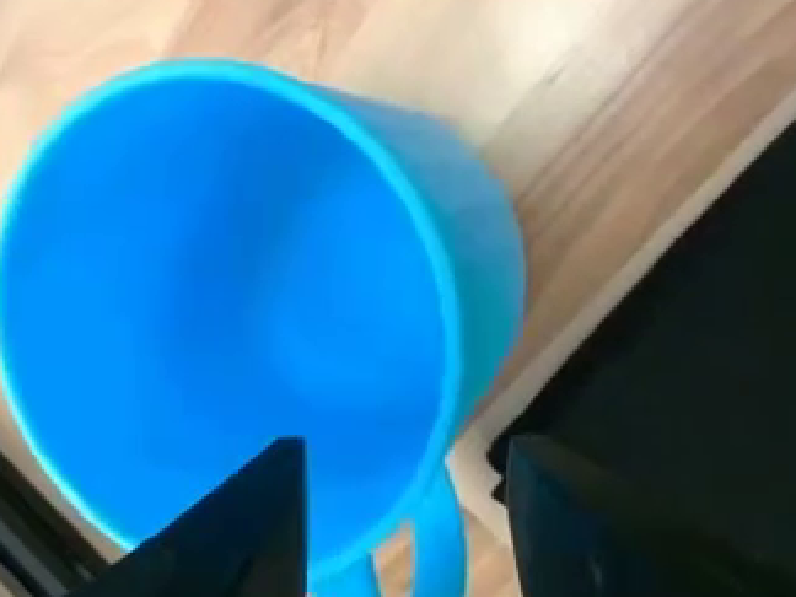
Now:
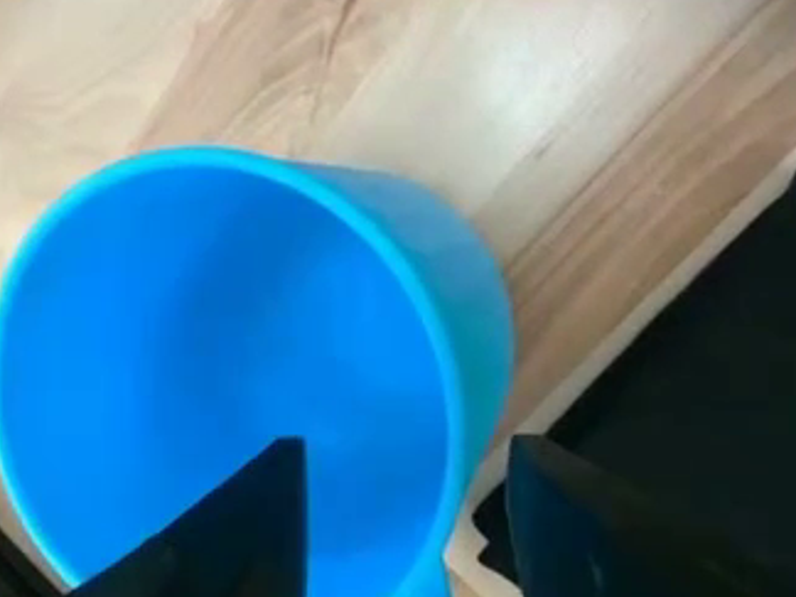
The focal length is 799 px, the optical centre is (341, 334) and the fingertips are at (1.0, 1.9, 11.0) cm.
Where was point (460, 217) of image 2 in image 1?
[470, 149]
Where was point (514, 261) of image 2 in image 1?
[527, 191]
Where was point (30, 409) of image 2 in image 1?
[35, 336]
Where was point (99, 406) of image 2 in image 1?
[105, 336]
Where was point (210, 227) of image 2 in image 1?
[214, 158]
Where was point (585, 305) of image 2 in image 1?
[600, 234]
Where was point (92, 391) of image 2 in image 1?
[97, 321]
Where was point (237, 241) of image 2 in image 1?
[243, 176]
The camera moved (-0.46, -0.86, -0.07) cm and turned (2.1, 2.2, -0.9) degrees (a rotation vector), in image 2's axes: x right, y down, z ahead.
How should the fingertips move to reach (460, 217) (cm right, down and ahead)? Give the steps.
In image 1: (470, 149)
Lens distortion: small
Corrected for the turn = (470, 149) rotated by (-2.1, -2.2, 0.9) degrees = (440, 182)
Parallax in y = 182 - 217 = -35 px
Pixels from centre = 182 - 334 = -152 px
Depth = (focal length · move down - pixels from centre · move ahead) / parallax = (799 · (-0.86) - (-152) · (-0.07)) / (-35) = (-687.14 - 10.64) / (-35) = -697.78 / (-35) = 19.9 cm
Right of the camera = (x - centre x) · depth / focal length = (460 - 341) · 19.9 / 799 = 3.0 cm
Down from the camera = (y - centre y) · depth / focal length = (217 - 334) · 19.9 / 799 = -2.9 cm
From the fingertips = (right, down, depth) - fingertips = (3.0, -2.9, 19.9) - (1.0, 1.9, 11.0) = (2.0, -4.8, 8.9) cm
Between the fingers? no
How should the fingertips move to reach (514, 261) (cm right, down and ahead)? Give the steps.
In image 1: (527, 191)
Lens distortion: small
Corrected for the turn = (527, 191) rotated by (-2.1, -2.2, 0.9) degrees = (496, 225)
Parallax in y = 225 - 261 = -36 px
Pixels from centre = 225 - 334 = -109 px
Depth = (focal length · move down - pixels from centre · move ahead) / parallax = (799 · (-0.86) - (-109) · (-0.07)) / (-36) = (-687.14 - 7.63) / (-36) = -694.77 / (-36) = 19.3 cm
Right of the camera = (x - centre x) · depth / focal length = (514 - 341) · 19.3 / 799 = 4.2 cm
Down from the camera = (y - centre y) · depth / focal length = (261 - 334) · 19.3 / 799 = -1.8 cm
From the fingertips = (right, down, depth) - fingertips = (4.2, -1.8, 19.3) - (1.0, 1.9, 11.0) = (3.2, -3.7, 8.3) cm
Between the fingers? no
